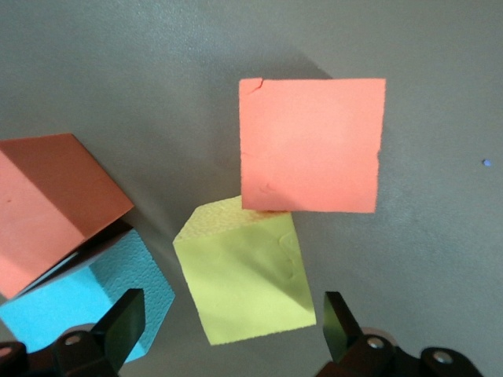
- Suppose the image is rotated so its right edge becomes the top edge. Would the orange foam cube at [310, 145] be above or below the light blue foam cube at [94, 294]?
- above
- An arm moving in from the image's left side grabs the first object it reaches horizontally. Which is it, the light blue foam cube at [94, 294] or the yellow foam cube at [247, 275]?
- the light blue foam cube
- If you crop this photo from the bottom edge upward, is the yellow foam cube at [247, 275] the last of the two to be cut away, compared with the orange foam cube at [310, 145]?
- no
